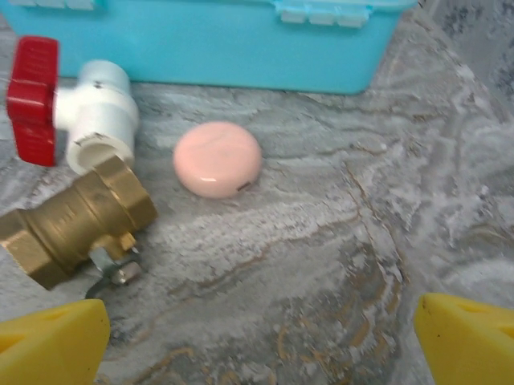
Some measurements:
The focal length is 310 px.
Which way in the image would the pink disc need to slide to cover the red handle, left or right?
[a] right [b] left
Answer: b
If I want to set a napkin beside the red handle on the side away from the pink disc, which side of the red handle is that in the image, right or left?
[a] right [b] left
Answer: b
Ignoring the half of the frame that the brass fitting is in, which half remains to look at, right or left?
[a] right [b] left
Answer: a
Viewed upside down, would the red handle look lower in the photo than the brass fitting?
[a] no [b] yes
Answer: b
